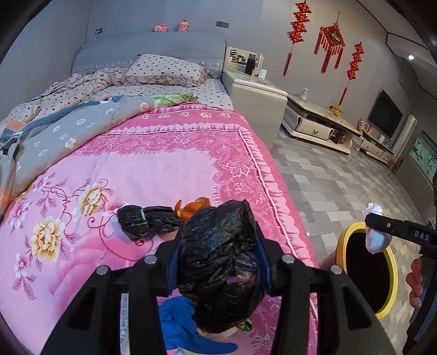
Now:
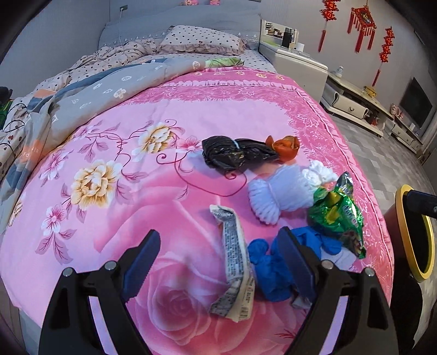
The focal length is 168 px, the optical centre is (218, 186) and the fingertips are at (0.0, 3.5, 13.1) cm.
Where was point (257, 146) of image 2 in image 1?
[160, 216]
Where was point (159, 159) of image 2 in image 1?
[89, 222]
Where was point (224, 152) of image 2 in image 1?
[130, 223]
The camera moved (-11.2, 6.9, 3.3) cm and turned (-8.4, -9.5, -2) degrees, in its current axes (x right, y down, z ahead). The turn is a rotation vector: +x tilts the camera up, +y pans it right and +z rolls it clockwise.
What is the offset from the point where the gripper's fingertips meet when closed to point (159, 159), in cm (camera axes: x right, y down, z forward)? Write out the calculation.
Match in image 1: (89, 222)
Lens distortion: too large to triangulate
Depth by eye ≈ 27.1 cm
Right of the camera ≈ -10.1 cm
Down from the camera ≈ -4.6 cm
Offset = (right, down, depth) - fingertips = (-10.1, -4.6, 27.1) - (0.0, 3.5, 13.1) = (-10.1, -8.1, 14.0) cm
If I closed now, would that point be between the fingertips? no
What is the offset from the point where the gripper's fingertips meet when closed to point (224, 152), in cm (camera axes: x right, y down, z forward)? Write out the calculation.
Match in image 1: (130, 223)
Lens distortion: too large to triangulate
Depth by eye ≈ 24.3 cm
Right of the camera = (x - centre x) × depth / focal length = (224 - 218) × 24.3 / 168 = 0.9 cm
Down from the camera = (y - centre y) × depth / focal length = (152 - 186) × 24.3 / 168 = -4.9 cm
Offset = (right, down, depth) - fingertips = (0.9, -4.9, 24.3) - (0.0, 3.5, 13.1) = (0.9, -8.4, 11.2) cm
If I closed now, would that point be between the fingertips? no
